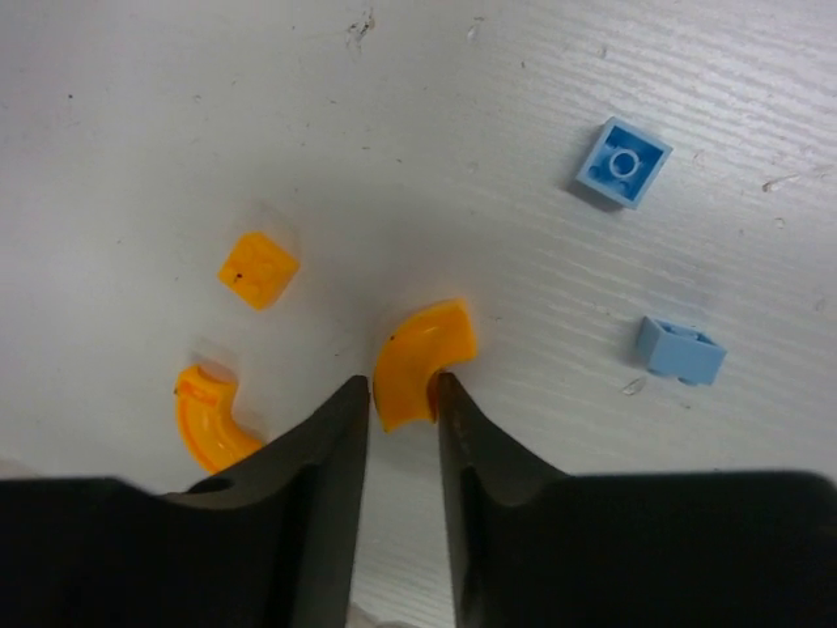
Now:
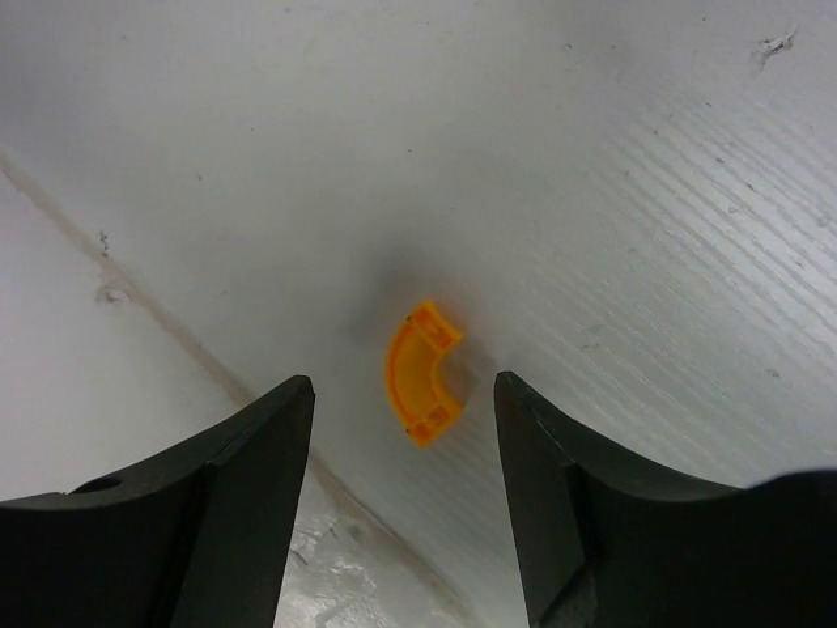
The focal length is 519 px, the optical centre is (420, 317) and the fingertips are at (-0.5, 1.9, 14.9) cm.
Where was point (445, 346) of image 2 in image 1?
[215, 403]
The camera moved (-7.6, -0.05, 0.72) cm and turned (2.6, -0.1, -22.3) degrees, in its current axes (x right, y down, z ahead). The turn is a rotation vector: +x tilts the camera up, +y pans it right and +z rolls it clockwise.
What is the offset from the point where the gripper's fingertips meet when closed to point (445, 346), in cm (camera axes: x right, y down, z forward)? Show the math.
Match in image 1: (215, 403)
Lens distortion: small
Corrected for the turn = (215, 403) rotated by (-2.6, 0.1, 22.3) degrees = (193, 342)
Disparity in x = 193 - 445 = -252 px
Pixels from centre = 193 - 420 = -227 px
Depth = (focal length * move right - pixels from centre * move ahead) / disparity = (519 * (-7.6) - (-227) * 0.72) / (-252) = (-3944.4 - (-163.44)) / (-252) = -3780.96 / (-252) = 15.0 cm
Right of the camera = (x - centre x) * depth / focal length = (445 - 420) * 15.0 / 519 = 0.7 cm
Down from the camera = (y - centre y) * depth / focal length = (346 - 317) * 15.0 / 519 = 0.8 cm
Offset = (right, down, depth) - fingertips = (0.7, 0.8, 15.0) - (-0.5, 1.9, 14.9) = (1.2, -1.1, 0.1) cm
Between the fingers? maybe
